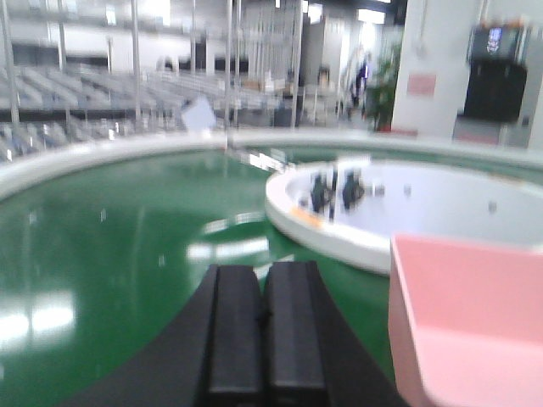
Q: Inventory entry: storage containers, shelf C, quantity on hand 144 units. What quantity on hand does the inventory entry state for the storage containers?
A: The entry states a quantity of 144 units.
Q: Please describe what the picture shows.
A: A dark gripper is positioned above a glossy green surface with a pink container and a round white object on it, while metal racks and white structures appear blurred in the background.
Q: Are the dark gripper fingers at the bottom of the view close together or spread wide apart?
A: The gripper fingers are close together.
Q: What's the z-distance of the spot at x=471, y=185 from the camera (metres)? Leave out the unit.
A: 1.025
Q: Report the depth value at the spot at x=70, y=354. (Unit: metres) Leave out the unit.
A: 0.385
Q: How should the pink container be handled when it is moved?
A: It should be gripped firmly by its rim or sides and kept level.
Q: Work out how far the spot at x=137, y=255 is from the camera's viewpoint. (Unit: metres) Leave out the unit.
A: 0.591
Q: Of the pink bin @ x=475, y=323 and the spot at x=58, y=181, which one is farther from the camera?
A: spot at x=58, y=181
